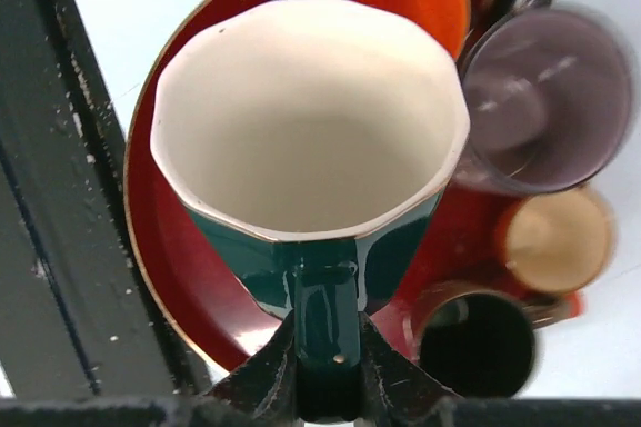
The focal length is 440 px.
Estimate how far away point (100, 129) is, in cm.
30.3
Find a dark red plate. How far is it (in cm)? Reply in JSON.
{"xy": [202, 300], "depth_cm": 31.3}
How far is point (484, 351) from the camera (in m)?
0.259
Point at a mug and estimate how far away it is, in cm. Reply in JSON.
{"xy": [309, 133], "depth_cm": 13.5}
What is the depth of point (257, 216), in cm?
13.0
